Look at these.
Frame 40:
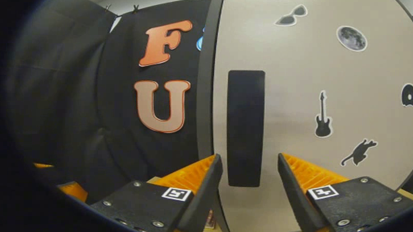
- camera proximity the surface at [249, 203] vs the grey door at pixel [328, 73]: the grey door at pixel [328, 73]
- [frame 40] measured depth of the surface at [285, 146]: 0.164 metres
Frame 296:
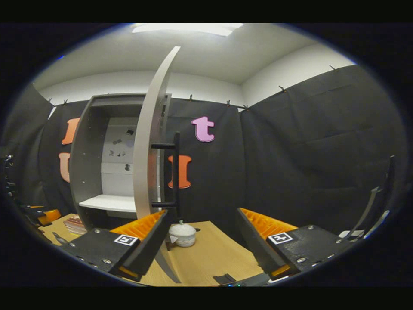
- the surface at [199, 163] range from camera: 1.153 metres
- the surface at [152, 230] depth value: 0.089 metres
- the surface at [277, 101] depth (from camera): 1.012 metres
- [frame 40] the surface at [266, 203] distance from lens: 0.175 metres
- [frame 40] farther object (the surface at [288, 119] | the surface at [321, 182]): the surface at [288, 119]
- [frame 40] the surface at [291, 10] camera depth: 0.153 metres
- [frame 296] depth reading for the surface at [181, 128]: 1.224 metres
